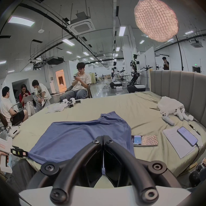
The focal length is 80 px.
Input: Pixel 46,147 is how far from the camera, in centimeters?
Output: 33.8 centimeters
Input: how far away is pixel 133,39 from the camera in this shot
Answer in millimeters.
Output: 4526 millimeters
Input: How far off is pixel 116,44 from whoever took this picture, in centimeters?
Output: 584.1 centimeters
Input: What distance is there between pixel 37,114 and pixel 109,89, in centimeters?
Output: 384.7 centimeters
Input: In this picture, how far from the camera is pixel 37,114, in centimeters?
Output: 91.6 centimeters
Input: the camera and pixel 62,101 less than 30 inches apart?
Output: No
